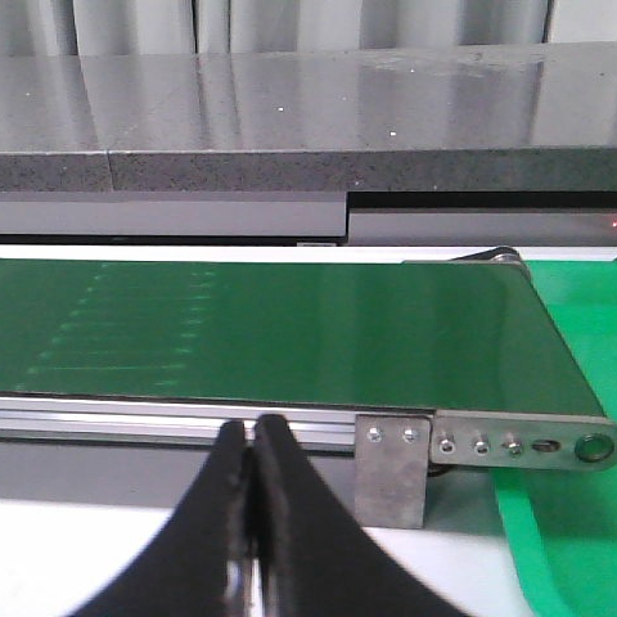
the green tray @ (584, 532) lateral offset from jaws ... Right: 6.2 inches.
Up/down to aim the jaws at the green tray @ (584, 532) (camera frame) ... Down.
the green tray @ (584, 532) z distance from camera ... 12.0 inches.
